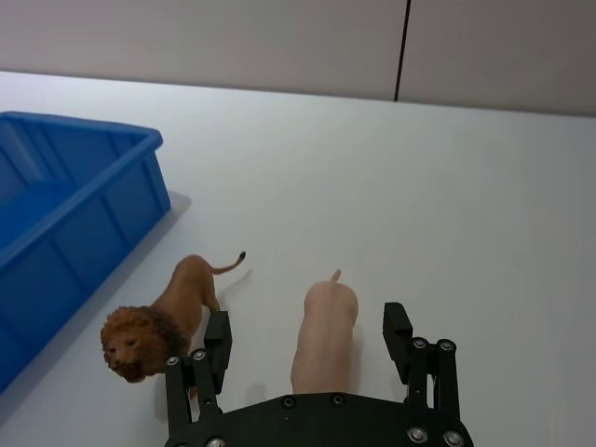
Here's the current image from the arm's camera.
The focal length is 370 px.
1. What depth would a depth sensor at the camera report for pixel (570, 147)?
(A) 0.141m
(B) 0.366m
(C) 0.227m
(B)
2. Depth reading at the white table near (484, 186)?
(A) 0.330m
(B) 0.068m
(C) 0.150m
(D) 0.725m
(A)
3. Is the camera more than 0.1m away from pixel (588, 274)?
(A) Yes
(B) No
(A)
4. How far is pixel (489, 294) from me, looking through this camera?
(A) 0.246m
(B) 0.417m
(A)
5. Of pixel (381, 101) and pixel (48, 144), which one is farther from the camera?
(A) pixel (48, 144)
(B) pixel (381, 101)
(B)
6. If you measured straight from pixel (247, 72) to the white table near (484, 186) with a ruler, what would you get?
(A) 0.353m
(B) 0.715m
(A)
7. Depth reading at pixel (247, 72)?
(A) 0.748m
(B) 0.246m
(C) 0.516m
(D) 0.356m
(C)
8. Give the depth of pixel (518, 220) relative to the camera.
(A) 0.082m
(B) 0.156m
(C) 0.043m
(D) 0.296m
(D)
